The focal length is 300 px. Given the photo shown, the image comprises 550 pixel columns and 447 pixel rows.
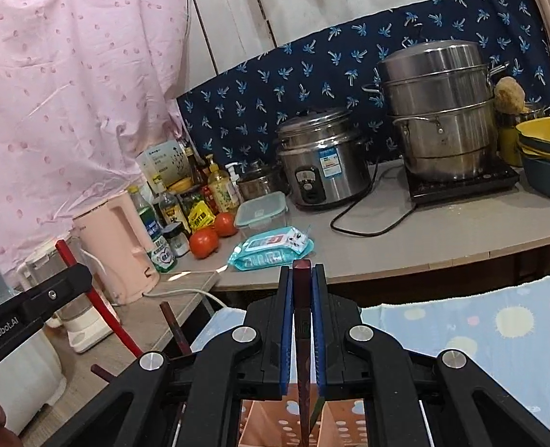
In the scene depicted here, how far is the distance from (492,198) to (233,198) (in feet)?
2.72

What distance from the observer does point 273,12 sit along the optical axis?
96.7 cm

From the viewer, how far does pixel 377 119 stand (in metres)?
0.95

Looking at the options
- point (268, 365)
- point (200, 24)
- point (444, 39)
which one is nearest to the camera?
point (268, 365)

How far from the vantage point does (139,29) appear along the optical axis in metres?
0.88

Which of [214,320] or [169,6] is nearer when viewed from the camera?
[214,320]

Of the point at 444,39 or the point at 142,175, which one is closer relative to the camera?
the point at 444,39

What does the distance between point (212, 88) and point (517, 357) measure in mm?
1229

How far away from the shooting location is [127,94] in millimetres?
924

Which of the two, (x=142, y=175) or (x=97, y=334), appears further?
(x=142, y=175)

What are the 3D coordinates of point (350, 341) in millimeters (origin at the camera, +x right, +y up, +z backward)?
(19, -32, -74)

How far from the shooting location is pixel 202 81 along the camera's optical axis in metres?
1.20

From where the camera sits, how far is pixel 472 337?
0.32 metres

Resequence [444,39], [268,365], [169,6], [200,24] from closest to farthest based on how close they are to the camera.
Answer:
[268,365] < [444,39] < [169,6] < [200,24]

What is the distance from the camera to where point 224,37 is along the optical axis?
3.532 feet

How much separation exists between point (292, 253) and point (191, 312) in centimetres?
25.5

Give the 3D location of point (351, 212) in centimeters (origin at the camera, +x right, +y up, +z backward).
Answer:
(20.2, 2.8, -77.4)

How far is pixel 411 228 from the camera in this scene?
59.6 cm

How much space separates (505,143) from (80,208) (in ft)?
4.06

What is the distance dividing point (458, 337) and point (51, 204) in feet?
3.13

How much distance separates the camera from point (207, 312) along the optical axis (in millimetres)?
651

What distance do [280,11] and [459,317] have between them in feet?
3.82

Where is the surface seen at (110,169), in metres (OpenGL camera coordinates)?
(-0.552, 0.169, -0.881)
